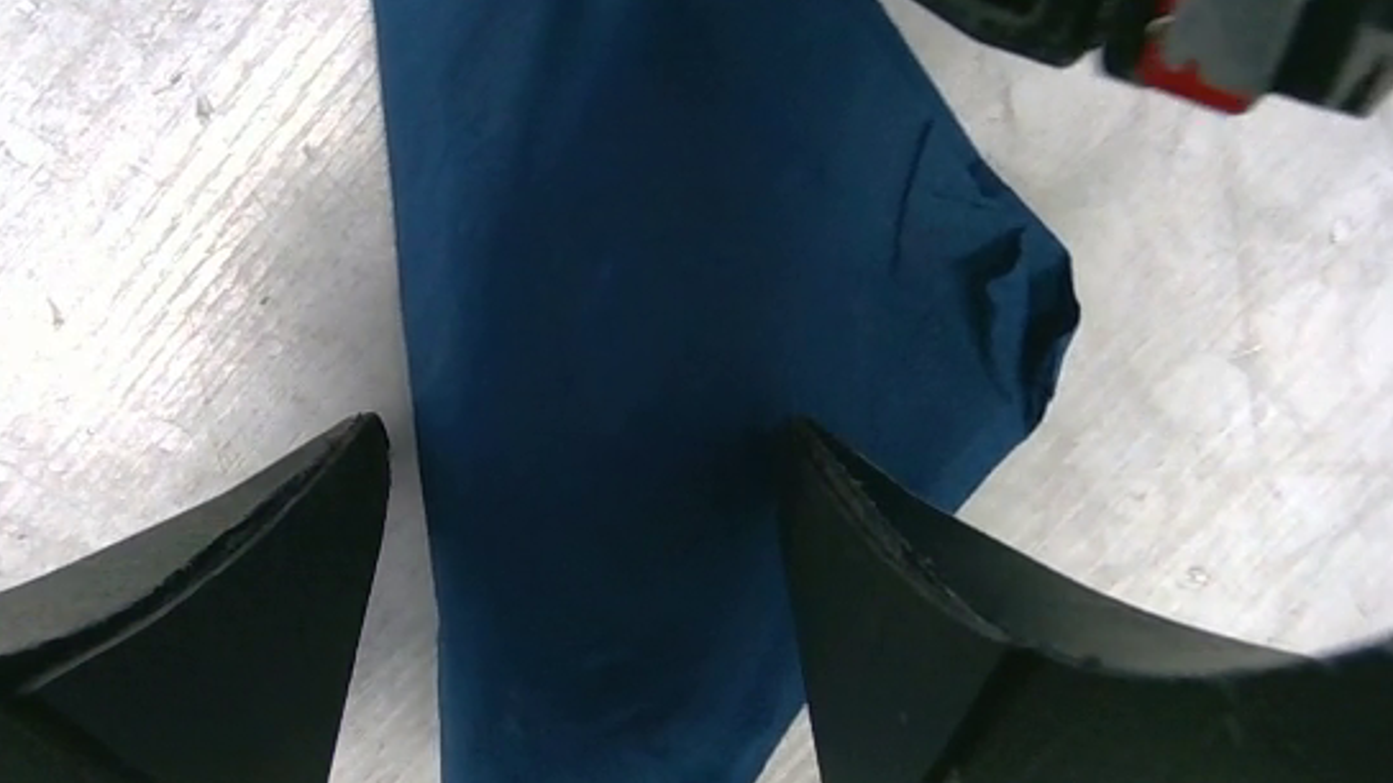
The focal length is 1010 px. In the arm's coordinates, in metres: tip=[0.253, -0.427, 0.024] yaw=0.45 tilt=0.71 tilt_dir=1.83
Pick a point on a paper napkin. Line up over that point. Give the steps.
Paper napkin: at (649, 282)
Going straight down, the gripper lands at: (581, 432)
Gap right in the image ≈ 0.010 m
Gap up in the image ≈ 0.022 m
Image right, in the arm's axes = (cos(yaw), sin(yaw)) = (cos(0.45), sin(0.45)) = (0.900, 0.435)
Image up, in the arm's axes = (-sin(yaw), cos(yaw)) = (-0.435, 0.900)
Move = gap right × image right + gap up × image up = 0.010 × (0.900, 0.435) + 0.022 × (-0.435, 0.900) = (-0.001, 0.024) m
Target = tip + move = (0.253, -0.427) + (-0.001, 0.024) = (0.252, -0.403) m
Length of the move = √((-0.001)² + 0.024²) = 0.024 m
Already lined up (within 0.02 m)? 0.024 ≥ 0.02, so no
